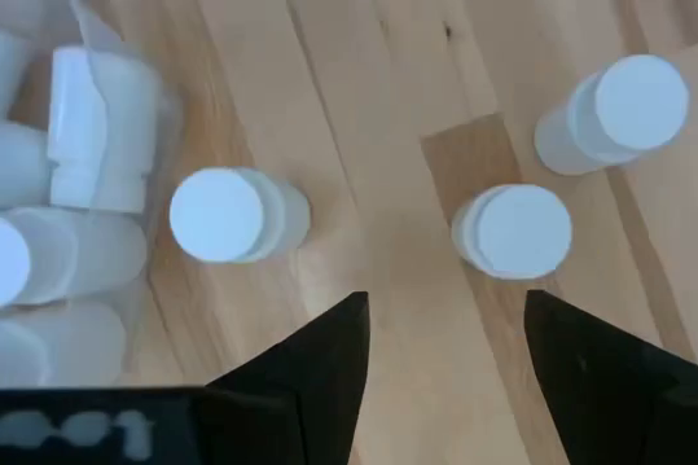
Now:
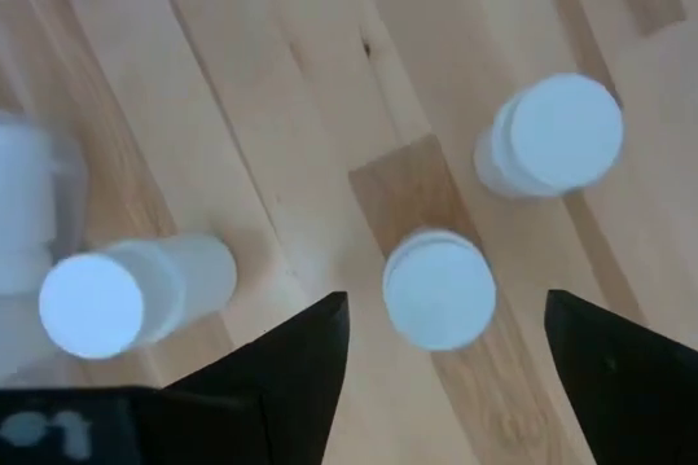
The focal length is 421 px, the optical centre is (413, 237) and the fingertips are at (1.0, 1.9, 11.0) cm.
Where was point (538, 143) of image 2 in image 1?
[617, 109]
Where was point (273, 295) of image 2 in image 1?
[342, 246]
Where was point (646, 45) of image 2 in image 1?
[689, 56]
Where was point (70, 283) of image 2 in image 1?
[200, 192]
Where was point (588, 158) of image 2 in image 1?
[657, 126]
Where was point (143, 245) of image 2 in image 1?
[254, 172]
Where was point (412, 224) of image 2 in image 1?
[474, 190]
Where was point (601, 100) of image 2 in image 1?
[672, 80]
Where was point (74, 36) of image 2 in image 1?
out of view
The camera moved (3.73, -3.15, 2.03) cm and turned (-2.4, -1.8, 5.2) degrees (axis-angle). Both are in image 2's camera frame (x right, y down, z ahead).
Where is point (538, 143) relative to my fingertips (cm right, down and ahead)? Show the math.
In image 1: (617, 109)
Lens distortion: small
Without the rotation = (617, 109) rotated by (2.4, 1.8, -5.2) degrees = (623, 68)
Disparity in x = 623 - 538 = 85 px
Pixels from centre = 623 - 413 = 210 px
Depth = (focal length · move right - pixels from centre · move ahead) / disparity = (421 · 3.73 - 210 · 2.03) / 85 = (1570.33 - 426.3) / 85 = 1144.03 / 85 = 13.5 cm
Right of the camera = (x - centre x) · depth / focal length = (538 - 413) · 13.5 / 421 = 4.0 cm
Down from the camera = (y - centre y) · depth / focal length = (143 - 237) · 13.5 / 421 = -3.0 cm
Offset = (right, down, depth) - fingertips = (4.0, -3.0, 13.5) - (1.0, 1.9, 11.0) = (3.0, -4.9, 2.5) cm
Between the fingers? no
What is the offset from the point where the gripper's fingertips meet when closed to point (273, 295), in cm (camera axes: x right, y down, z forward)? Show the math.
In image 1: (342, 246)
Lens distortion: small
Without the rotation = (342, 246) rotated by (2.4, 1.8, -5.2) degrees = (356, 234)
Disparity in x = 356 - 273 = 83 px
Pixels from centre = 356 - 413 = -57 px
Depth = (focal length · move right - pixels from centre · move ahead) / disparity = (421 · 3.73 - (-57) · 2.03) / 83 = (1570.33 - (-115.71)) / 83 = 1686.04 / 83 = 20.3 cm
Right of the camera = (x - centre x) · depth / focal length = (273 - 413) · 20.3 / 421 = -6.8 cm
Down from the camera = (y - centre y) · depth / focal length = (295 - 237) · 20.3 / 421 = 2.8 cm
Offset = (right, down, depth) - fingertips = (-6.8, 2.8, 20.3) - (1.0, 1.9, 11.0) = (-7.8, 0.9, 9.3) cm
Between the fingers? no
